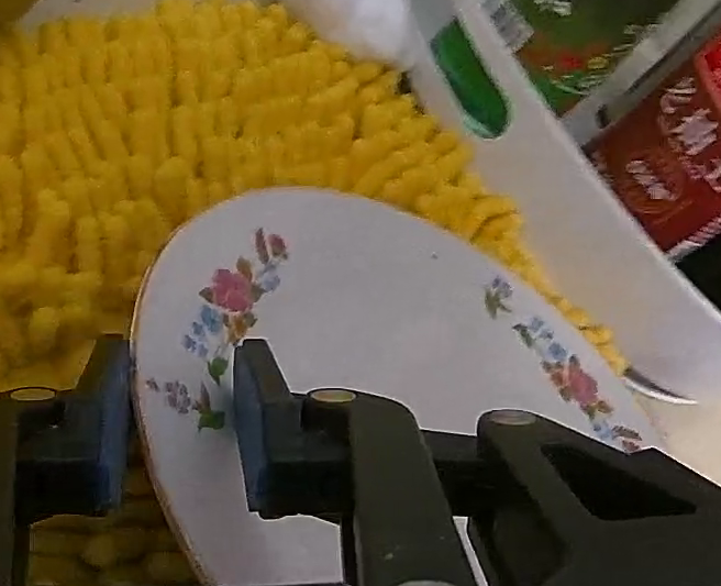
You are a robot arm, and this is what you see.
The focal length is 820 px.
**Question:** As seen in the photo, which lies farther from the camera: pixel (102,471) or pixel (503,397)?
**Answer:** Pixel (503,397).

**Question:** Who's closer to the camera, pixel (569,389) or pixel (348,424)?
**Answer:** Pixel (348,424).

**Question:** what is distance of pixel (356,343) to the camera
**Answer:** 0.211 metres.

**Question:** Pixel (337,329) — depth?
**Answer:** 0.208 metres.

**Question:** From the viewpoint of this shot, is pixel (70,114) under 0.1 metres away? Return a boolean.
**Answer:** False

